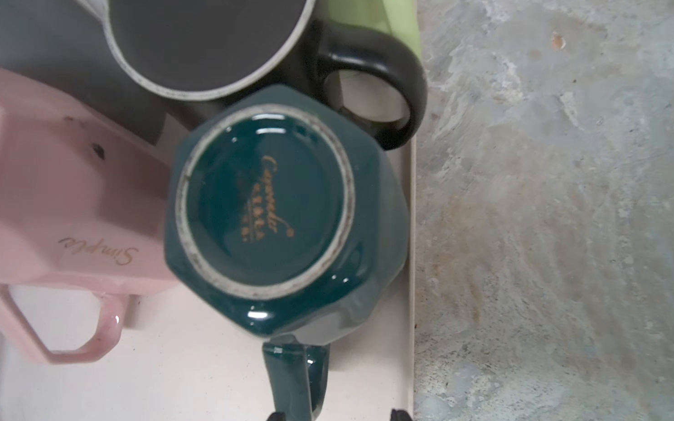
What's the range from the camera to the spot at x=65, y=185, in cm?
It's roughly 11.2 centimeters from the lens.
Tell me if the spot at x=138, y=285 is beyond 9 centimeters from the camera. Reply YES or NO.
YES.
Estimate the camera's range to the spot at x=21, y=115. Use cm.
About 10.4 centimeters from the camera.
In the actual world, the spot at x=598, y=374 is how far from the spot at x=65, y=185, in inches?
About 10.4 inches.
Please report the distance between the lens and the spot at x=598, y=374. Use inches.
The depth is 6.2 inches.
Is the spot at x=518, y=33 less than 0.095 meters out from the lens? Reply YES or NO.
NO.
